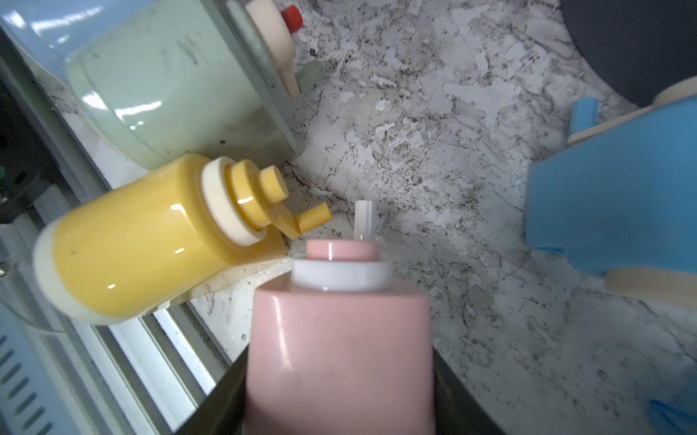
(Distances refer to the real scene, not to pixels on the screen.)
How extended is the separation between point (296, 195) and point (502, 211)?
132mm

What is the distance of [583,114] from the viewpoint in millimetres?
139

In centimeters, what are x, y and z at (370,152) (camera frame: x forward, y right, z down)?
(16.5, 2.1, -3.7)

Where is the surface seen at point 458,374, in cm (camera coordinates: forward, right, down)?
(14.2, 7.0, 8.9)

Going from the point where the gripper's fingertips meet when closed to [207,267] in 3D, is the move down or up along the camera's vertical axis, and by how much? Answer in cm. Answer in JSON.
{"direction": "up", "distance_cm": 3.1}

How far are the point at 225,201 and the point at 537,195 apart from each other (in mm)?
163

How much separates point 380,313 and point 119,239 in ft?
0.28

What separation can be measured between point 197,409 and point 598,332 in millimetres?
201

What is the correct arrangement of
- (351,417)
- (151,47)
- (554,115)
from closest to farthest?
(351,417), (151,47), (554,115)

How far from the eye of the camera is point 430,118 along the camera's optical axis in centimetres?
16.4

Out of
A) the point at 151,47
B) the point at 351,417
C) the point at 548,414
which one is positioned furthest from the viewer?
the point at 548,414

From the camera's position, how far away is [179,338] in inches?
6.27

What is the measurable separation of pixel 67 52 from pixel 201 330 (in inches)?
5.86

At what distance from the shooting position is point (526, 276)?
0.15 meters

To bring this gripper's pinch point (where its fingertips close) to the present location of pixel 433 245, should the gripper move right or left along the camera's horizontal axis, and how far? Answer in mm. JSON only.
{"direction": "right", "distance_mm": 59}

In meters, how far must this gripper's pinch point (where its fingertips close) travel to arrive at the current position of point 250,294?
0.09

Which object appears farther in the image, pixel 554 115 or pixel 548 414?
pixel 554 115

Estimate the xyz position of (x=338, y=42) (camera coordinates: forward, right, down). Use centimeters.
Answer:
(17.8, -0.1, -11.5)

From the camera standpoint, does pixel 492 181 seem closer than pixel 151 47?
No

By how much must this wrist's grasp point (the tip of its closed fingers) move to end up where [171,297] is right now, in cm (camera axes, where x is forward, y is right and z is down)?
(0.2, -6.8, -1.8)

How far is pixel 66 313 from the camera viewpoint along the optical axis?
85 mm

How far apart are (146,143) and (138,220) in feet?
0.10

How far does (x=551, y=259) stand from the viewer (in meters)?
0.15

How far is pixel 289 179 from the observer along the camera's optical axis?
167 millimetres

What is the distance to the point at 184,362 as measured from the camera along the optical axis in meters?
0.16

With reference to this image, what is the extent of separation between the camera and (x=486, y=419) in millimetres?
64

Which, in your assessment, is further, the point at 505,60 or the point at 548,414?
the point at 505,60
